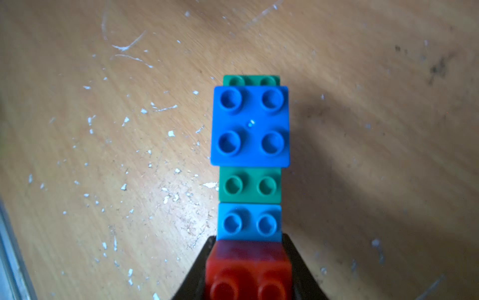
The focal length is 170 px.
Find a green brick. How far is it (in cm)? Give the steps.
Location: (247, 184)
Opposite edges: (219, 184), (281, 185)
Size in pixels = √((281 - 219)² + (185 - 184)²) = 62 px
Real size ≈ 2.9 cm
Depth = focal length · real size / size in pixels = 170 · 2.9 / 62 = 8.0 cm
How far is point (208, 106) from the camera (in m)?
0.19
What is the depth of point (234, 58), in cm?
18.9
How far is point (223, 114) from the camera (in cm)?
7.7
